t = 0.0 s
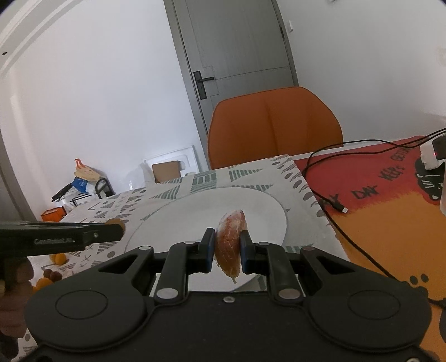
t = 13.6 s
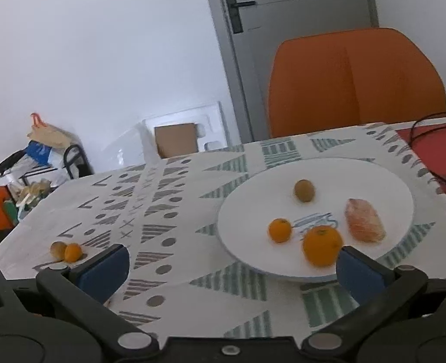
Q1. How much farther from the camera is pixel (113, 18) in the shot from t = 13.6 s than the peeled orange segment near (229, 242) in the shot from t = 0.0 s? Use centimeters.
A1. 147.9 centimetres

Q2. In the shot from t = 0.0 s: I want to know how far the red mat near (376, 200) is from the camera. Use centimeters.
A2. 26.6 centimetres

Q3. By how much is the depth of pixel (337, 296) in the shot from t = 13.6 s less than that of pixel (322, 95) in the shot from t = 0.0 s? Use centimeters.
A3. 91.3 centimetres

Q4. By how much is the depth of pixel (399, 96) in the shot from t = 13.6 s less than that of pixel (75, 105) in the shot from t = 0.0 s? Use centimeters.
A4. 76.7 centimetres

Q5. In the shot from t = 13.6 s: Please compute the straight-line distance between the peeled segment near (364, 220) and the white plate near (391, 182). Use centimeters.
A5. 6.5 centimetres

